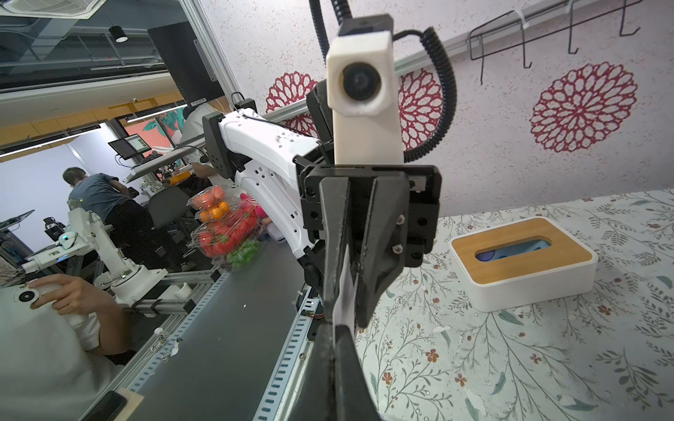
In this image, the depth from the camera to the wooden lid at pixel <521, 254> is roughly 39.4 centimetres.
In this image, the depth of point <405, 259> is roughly 16.4 centimetres.
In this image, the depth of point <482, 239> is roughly 44.8 centimetres.
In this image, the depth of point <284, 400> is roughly 39.6 centimetres.
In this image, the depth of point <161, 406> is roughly 47.2 centimetres.
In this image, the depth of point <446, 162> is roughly 63.8 centimetres.
